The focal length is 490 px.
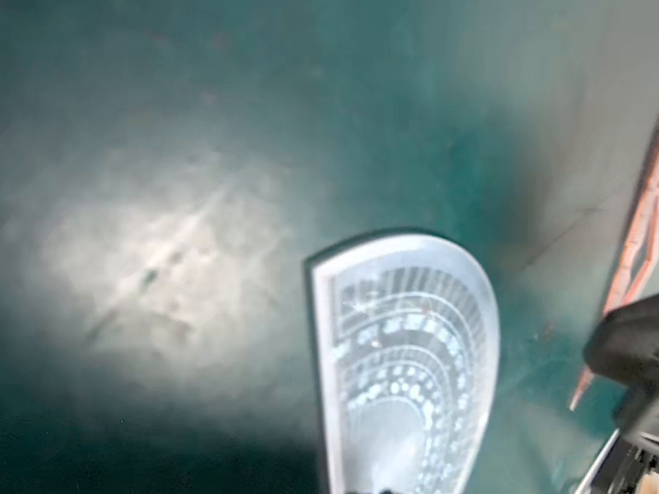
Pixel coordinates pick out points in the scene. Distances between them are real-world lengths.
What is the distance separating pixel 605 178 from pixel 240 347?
0.130 meters

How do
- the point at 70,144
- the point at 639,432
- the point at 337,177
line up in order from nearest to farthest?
the point at 70,144 < the point at 337,177 < the point at 639,432

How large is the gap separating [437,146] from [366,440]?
0.173 feet

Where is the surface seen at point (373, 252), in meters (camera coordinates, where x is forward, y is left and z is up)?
(0.080, -0.008, -0.001)

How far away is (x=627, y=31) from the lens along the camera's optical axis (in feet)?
0.407

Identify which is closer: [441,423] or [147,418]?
[147,418]

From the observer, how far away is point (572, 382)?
189 mm

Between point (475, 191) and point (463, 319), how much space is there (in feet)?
0.090

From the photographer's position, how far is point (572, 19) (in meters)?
0.103

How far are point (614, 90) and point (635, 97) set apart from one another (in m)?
0.020

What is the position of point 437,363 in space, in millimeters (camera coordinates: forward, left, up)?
(105, -24, -24)

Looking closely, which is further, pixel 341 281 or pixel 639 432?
pixel 639 432

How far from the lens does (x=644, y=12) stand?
128 millimetres

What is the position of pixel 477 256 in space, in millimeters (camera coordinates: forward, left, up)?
(105, -33, -2)

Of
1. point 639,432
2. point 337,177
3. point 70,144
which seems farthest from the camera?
point 639,432

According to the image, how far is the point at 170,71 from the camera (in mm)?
52

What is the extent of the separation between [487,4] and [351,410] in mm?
70

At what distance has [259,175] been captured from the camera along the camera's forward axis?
0.204 feet

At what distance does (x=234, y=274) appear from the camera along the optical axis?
64 mm

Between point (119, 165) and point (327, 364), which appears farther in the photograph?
point (327, 364)

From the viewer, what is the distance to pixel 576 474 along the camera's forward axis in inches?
9.55

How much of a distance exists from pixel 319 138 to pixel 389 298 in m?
0.032

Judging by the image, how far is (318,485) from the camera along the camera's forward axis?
0.291 ft
